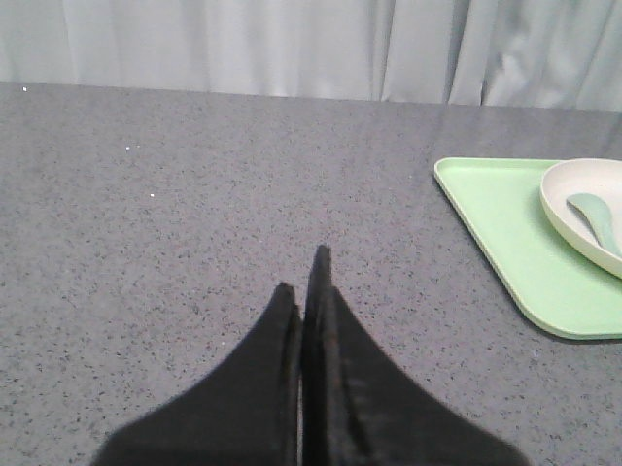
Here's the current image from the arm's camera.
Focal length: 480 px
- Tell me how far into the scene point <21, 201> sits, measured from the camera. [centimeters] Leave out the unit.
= 44.1
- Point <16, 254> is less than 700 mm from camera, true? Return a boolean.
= true
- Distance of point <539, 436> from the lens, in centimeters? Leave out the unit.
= 29.4
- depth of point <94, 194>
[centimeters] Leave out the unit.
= 46.2
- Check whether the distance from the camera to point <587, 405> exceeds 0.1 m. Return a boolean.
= true
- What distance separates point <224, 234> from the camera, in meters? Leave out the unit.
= 0.430
